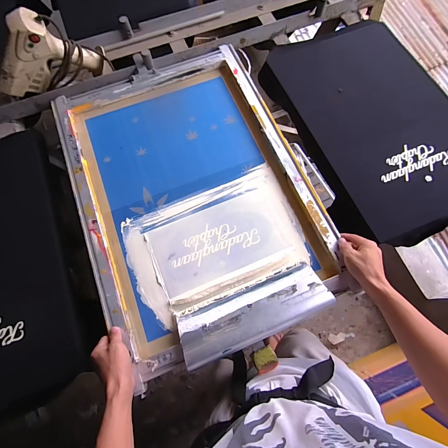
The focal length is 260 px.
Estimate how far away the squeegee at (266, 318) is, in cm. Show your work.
Endpoints: (181, 348), (325, 286)
True size ≈ 31.9 cm
Size in the image = sqrt((325 - 181)^2 + (348 - 286)^2) = 157 px
Distance = focal length * true size / size in the image = 260 * 31.9 / 157 = 52.8 cm
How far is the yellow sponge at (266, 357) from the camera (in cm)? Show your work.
Endpoints: (259, 348), (270, 371)
True size ≈ 4.7 cm
Size in the image = sqrt((270 - 259)^2 + (371 - 348)^2) = 25 px
Distance = focal length * true size / size in the image = 260 * 4.7 / 25 = 48.9 cm
